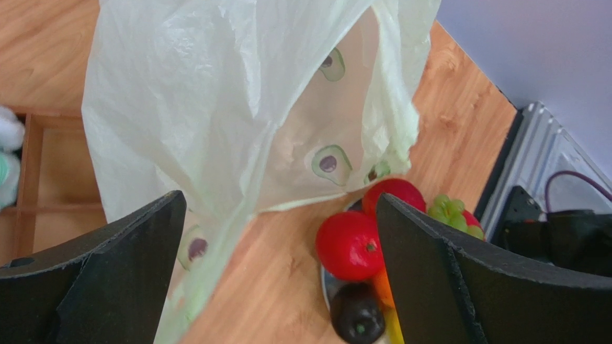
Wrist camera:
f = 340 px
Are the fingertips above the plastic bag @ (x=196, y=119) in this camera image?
no

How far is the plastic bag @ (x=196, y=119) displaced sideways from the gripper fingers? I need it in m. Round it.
left 0.05

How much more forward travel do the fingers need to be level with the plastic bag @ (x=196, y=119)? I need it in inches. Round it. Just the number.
3

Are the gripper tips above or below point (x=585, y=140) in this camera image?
below

